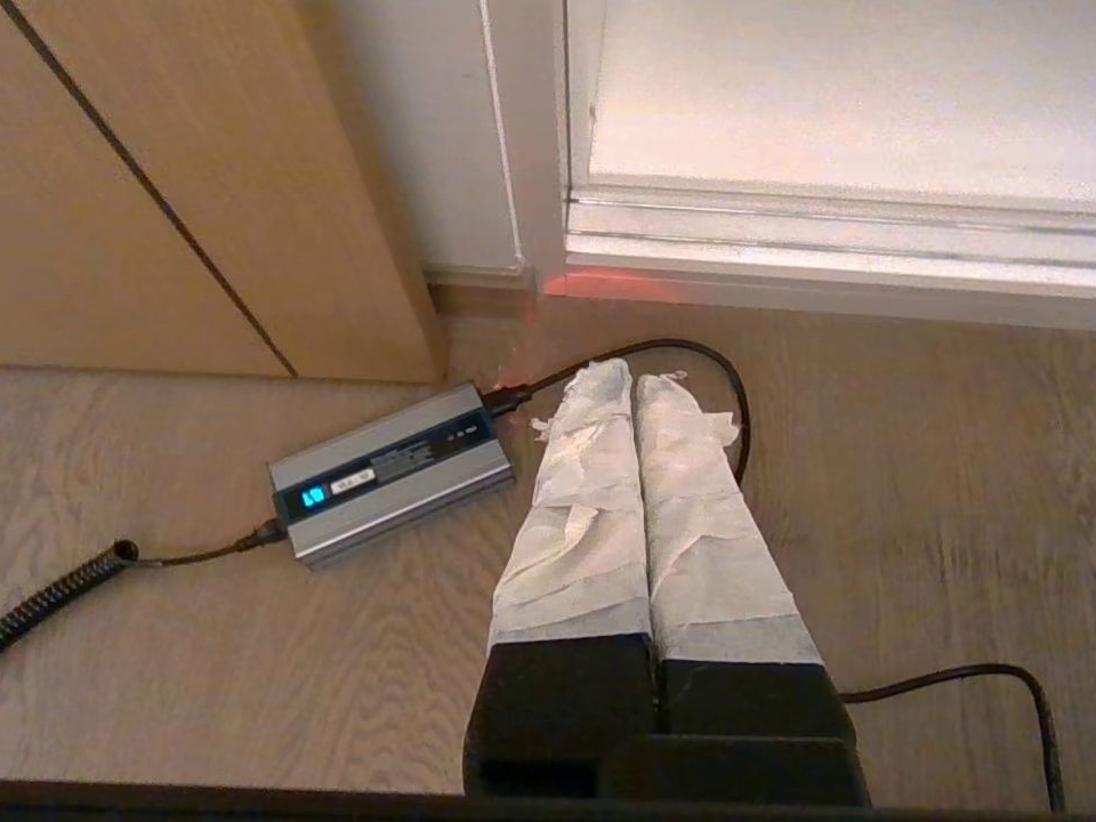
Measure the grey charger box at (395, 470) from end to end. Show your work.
Physical size ~ 23.0 cm
Endpoints: (277, 520), (494, 429)
Size in the image = sqrt((494 - 277)**2 + (520 - 429)**2) = 235 px
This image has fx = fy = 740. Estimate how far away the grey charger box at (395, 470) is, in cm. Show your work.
Depth = focal length * physical size / size in the image = 740 * 23.0 / 235 = 72.4 cm
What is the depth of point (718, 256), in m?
0.803
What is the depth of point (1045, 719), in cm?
66.5
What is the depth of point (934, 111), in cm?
86.1
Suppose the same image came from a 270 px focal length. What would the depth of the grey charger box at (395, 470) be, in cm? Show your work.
Depth = focal length * physical size / size in the image = 270 * 23.0 / 235 = 26.4 cm
